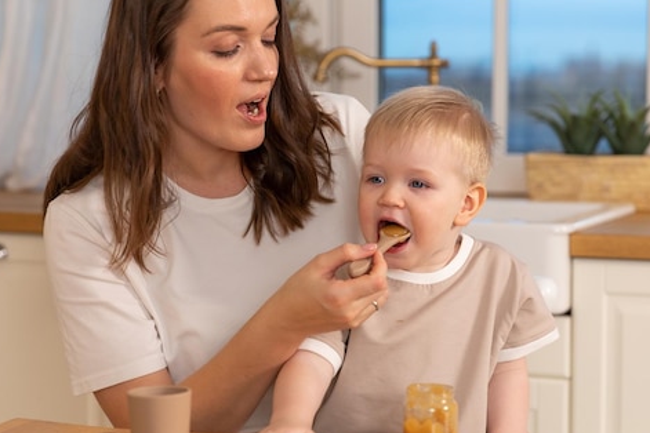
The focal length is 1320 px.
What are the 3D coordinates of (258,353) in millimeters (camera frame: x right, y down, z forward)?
(-85, 176, 1699)

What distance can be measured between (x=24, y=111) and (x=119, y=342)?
1560mm

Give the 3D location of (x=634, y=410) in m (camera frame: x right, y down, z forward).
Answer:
(0.56, 0.35, 2.38)

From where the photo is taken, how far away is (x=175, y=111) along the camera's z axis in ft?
6.09

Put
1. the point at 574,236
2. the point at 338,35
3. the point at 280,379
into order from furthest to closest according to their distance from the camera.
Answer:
1. the point at 338,35
2. the point at 574,236
3. the point at 280,379

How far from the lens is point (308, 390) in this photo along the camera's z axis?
1.61 metres

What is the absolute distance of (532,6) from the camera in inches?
124

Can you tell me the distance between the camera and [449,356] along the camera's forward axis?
1680 millimetres

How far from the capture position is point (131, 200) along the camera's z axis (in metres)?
1.83

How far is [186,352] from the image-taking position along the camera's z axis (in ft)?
6.10

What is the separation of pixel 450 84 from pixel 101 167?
4.88 ft

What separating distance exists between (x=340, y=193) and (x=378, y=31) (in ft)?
4.60

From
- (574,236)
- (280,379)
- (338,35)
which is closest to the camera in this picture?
(280,379)

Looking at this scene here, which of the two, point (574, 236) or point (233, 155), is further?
point (574, 236)

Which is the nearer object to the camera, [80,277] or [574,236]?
[80,277]

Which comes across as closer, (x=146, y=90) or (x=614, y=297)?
(x=146, y=90)

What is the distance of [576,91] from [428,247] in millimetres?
1551

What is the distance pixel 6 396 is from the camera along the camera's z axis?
277cm

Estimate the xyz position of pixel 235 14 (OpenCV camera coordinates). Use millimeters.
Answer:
(-120, -270, 1772)

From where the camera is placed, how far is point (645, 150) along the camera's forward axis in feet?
9.36

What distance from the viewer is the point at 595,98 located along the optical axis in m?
2.90

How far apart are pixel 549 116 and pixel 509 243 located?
2.56 feet

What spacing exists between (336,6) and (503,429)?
1754 millimetres
